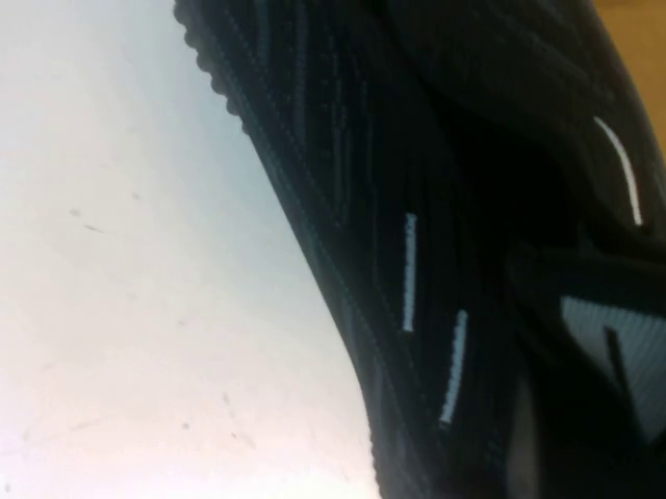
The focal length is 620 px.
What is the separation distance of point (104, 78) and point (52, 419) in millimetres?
181

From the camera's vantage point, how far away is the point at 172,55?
34.1cm

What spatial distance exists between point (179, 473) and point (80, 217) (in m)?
0.14

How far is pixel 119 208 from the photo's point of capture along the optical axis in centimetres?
33.4

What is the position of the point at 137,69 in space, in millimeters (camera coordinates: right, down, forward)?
(-100, -101, 338)

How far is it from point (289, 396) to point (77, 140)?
0.18 metres

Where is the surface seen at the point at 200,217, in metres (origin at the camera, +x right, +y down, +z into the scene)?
(-0.067, -0.021, 0.340)

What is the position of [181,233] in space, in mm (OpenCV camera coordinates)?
(-77, -13, 338)

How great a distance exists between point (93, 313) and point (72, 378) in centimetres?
3.6

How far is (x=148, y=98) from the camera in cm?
33.8

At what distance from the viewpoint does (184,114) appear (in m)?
0.34

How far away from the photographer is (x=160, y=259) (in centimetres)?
33.6

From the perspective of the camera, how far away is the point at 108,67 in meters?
0.34

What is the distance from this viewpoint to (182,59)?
342 mm

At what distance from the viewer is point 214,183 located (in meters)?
0.34

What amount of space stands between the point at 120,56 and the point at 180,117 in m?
0.04

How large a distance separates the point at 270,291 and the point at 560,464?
0.30 m

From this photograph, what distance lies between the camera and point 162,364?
334mm
